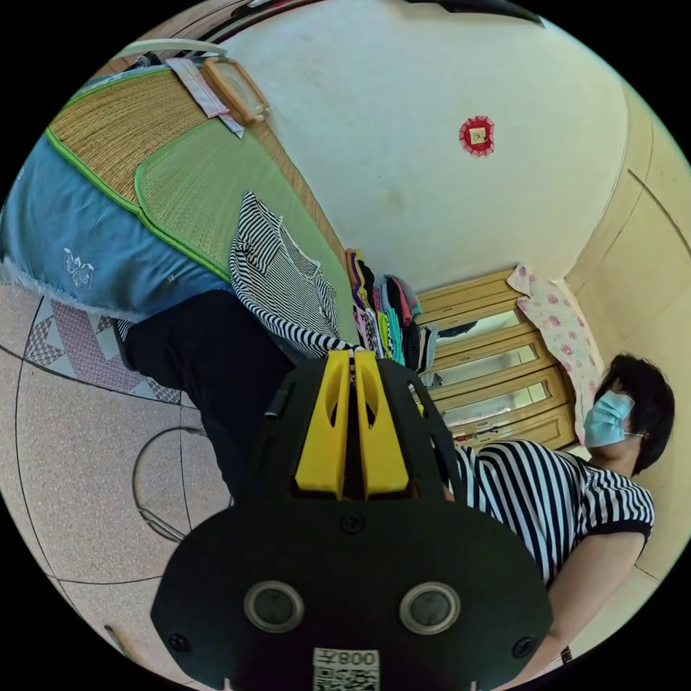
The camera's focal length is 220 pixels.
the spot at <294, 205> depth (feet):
3
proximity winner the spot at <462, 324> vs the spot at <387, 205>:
spot at <387, 205>
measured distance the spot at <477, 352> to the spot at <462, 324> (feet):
1
